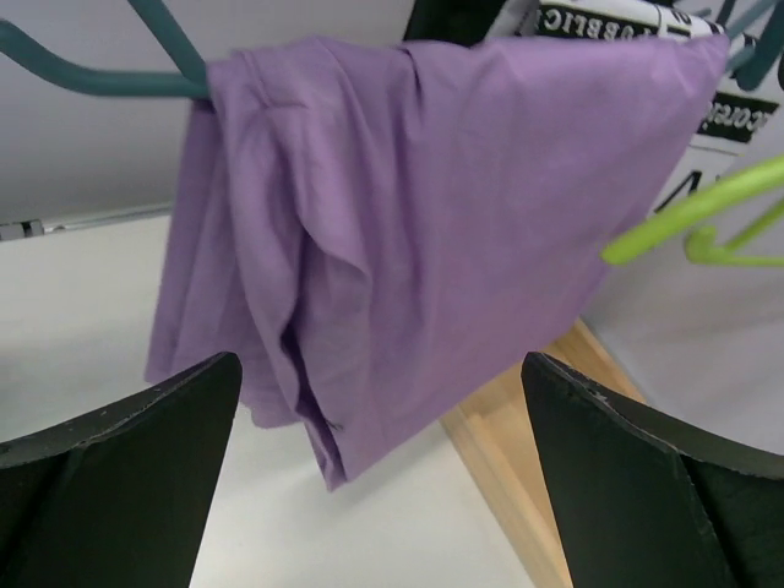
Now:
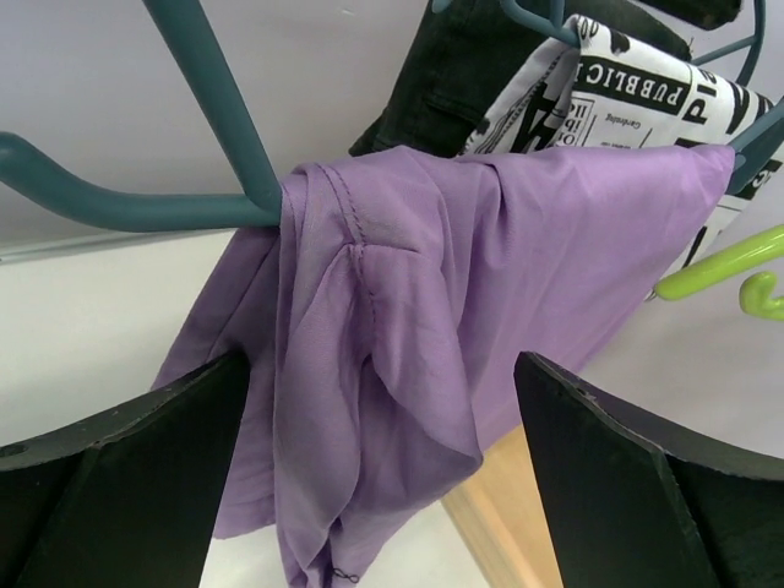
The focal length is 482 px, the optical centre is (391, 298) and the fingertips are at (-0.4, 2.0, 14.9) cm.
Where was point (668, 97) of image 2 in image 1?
[635, 38]
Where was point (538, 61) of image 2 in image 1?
[512, 14]
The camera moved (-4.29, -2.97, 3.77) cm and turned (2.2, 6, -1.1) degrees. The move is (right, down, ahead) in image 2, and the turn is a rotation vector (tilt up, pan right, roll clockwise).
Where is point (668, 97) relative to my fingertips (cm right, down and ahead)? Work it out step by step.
In image 1: (635, 38)
Lens distortion: small
With the camera's turn undone = (635, 38) rotated by (-2.2, -6, 1.1) degrees = (575, 76)
Parallax in x = 575 − 668 = -93 px
Pixels from centre = 575 − 391 = 184 px
Depth = (focal length × move right − pixels from centre × move ahead) ÷ parallax = (482 × (-4.29) − 184 × 3.77) ÷ (-93) = (-2067.78 − 693.68) ÷ (-93) = -2761.46 ÷ (-93) = 29.7 cm
Right of the camera ≈ 17.3 cm
Down from the camera ≈ -12.6 cm
Offset = (right, down, depth) − fingertips = (17.3, -12.6, 29.7) − (-0.4, 2.0, 14.9) = (17.7, -14.6, 14.8) cm
Is that point where the fingertips would close? no
